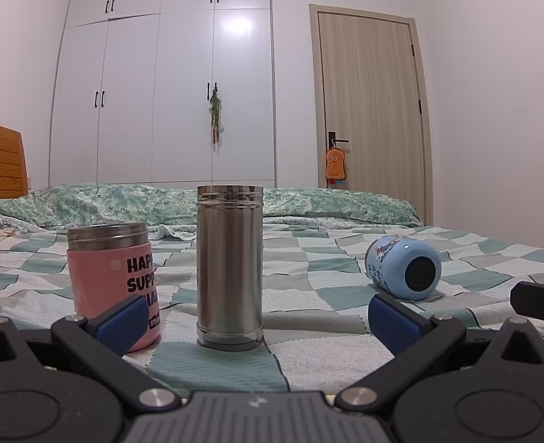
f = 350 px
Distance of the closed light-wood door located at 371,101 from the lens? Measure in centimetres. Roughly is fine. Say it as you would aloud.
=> two hundred forty centimetres
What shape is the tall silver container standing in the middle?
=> It is a tall, upright cylinder.
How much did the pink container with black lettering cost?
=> The photo can't show what the pink container cost.
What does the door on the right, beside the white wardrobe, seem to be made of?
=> It seems to be made of wood or a wood-look material.
